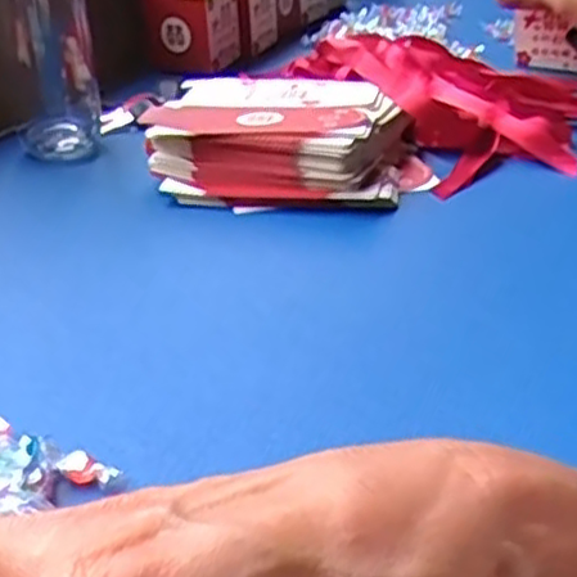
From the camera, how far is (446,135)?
0.734m

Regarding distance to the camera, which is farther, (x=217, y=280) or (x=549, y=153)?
(x=549, y=153)

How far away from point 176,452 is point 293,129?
0.328 metres

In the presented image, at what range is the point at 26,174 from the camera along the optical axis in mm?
711

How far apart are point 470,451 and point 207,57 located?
84.6 cm

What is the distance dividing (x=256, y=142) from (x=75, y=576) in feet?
1.675

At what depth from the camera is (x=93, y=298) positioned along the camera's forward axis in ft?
1.669

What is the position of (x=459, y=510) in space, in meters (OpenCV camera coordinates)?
(0.034, 0.044, 0.161)

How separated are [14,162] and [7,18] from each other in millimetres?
118

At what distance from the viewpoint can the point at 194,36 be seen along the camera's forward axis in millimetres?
950

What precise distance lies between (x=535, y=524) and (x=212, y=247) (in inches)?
16.60

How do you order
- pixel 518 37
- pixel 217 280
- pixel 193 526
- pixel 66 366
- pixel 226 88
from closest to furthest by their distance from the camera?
pixel 193 526 → pixel 66 366 → pixel 217 280 → pixel 226 88 → pixel 518 37

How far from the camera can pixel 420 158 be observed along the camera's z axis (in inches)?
27.93

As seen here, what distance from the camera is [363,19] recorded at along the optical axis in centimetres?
117.2

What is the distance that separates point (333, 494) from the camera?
0.159 m

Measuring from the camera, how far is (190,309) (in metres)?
0.495

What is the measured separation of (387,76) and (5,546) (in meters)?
0.650

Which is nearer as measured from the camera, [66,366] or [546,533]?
[546,533]

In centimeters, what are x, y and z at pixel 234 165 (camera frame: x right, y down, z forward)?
(-4.1, -9.4, 63.4)

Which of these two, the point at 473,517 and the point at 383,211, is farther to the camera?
the point at 383,211

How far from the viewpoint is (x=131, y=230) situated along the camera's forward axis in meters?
0.587

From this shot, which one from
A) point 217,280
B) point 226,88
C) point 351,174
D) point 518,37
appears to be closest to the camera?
point 217,280

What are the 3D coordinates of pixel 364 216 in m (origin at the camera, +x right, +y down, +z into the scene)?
(0.057, -0.054, 0.622)
